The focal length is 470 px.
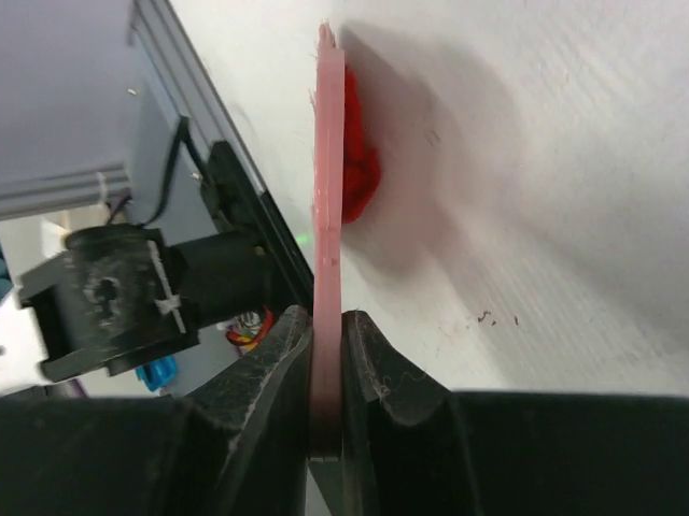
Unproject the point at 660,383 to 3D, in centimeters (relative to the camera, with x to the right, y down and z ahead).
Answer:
(10.7, 4.2, 15.9)

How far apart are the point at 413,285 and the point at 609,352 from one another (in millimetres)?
96

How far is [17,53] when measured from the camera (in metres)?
0.42

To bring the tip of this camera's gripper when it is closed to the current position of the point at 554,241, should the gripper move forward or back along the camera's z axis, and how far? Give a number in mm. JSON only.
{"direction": "forward", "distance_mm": 26}

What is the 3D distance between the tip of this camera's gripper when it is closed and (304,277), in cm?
17.3

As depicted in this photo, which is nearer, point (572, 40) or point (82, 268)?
point (572, 40)

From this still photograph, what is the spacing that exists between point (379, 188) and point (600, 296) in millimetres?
116

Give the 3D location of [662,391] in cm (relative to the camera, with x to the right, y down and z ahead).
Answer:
(10.8, 4.5, 15.9)

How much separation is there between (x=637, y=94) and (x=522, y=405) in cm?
14.7

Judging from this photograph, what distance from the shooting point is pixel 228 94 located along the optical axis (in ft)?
1.13

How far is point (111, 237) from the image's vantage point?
0.27m

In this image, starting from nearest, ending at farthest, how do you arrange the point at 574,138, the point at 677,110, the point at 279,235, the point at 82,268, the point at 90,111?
the point at 677,110 → the point at 574,138 → the point at 82,268 → the point at 279,235 → the point at 90,111

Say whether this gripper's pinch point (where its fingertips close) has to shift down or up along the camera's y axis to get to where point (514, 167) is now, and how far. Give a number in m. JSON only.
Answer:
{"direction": "up", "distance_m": 0.053}

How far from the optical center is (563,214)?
6.70 inches

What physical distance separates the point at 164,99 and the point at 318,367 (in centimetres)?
39.8

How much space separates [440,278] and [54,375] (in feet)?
0.74

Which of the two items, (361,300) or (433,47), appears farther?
(361,300)

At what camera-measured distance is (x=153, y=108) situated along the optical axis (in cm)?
46.9

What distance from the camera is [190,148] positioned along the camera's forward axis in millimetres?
410

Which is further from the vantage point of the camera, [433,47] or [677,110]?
[433,47]

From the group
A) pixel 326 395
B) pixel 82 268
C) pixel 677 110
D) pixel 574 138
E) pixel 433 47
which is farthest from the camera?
pixel 82 268

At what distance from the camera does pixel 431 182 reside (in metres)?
0.21

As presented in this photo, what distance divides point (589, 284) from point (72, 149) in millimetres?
576

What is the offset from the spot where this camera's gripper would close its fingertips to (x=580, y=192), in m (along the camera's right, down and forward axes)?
(0.088, -0.041, 0.014)

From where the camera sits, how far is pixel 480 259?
204 millimetres

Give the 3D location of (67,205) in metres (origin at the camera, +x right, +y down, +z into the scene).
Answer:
(-0.353, -0.067, 0.585)

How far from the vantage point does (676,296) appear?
148mm
